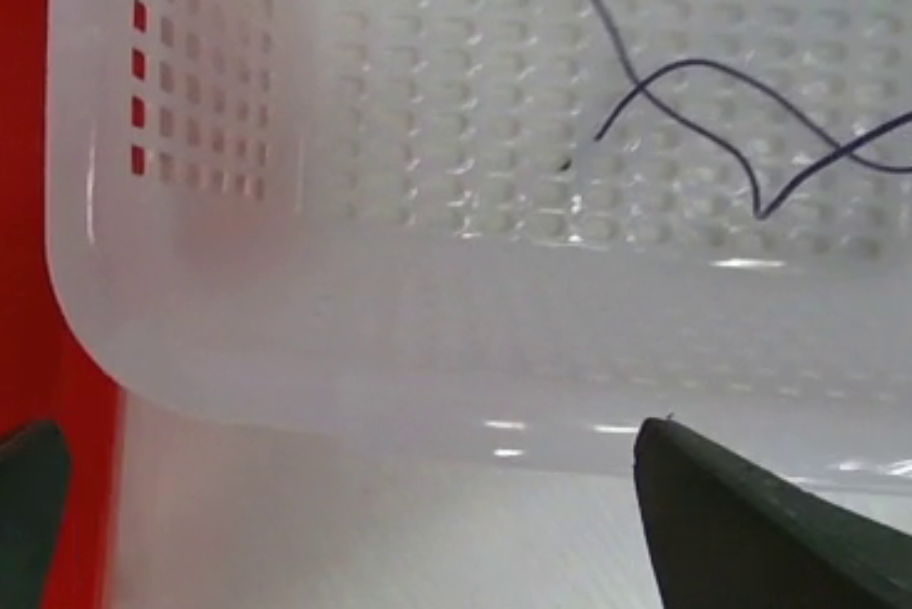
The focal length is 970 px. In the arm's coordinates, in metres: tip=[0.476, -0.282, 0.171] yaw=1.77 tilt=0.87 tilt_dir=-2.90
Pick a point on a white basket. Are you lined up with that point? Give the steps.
White basket: at (334, 68)
Going straight down, the gripper lands at: (327, 430)
Gap right in the picture: about -0.003 m
Gap up in the picture: about 0.095 m
Picture right, in the arm's axes = (cos(yaw), sin(yaw)) = (cos(1.77), sin(1.77)) = (-0.198, 0.980)
Picture up, in the arm's axes = (-sin(yaw), cos(yaw)) = (-0.980, -0.198)
Move = gap right * picture right + gap up * picture up = -0.003 * (-0.198, 0.980) + 0.095 * (-0.980, -0.198) = (-0.093, -0.022) m
Goal = tip + move = (0.476, -0.282) + (-0.093, -0.022) = (0.383, -0.304) m
Length of the move = sqrt((-0.093)^2 + (-0.022)^2) = 0.096 m
Lined up (within 0.02 m)? 0.096 >= 0.02, so no
